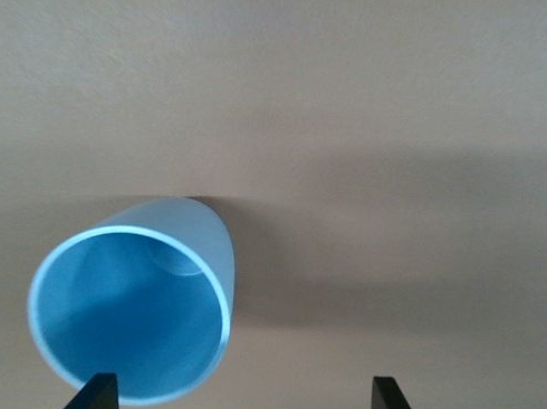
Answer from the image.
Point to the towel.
no towel in this image
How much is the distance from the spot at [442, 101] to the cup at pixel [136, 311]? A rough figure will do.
about 0.21 m
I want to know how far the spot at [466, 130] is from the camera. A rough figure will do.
about 0.25 m
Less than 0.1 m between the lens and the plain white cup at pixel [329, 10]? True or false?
not in view
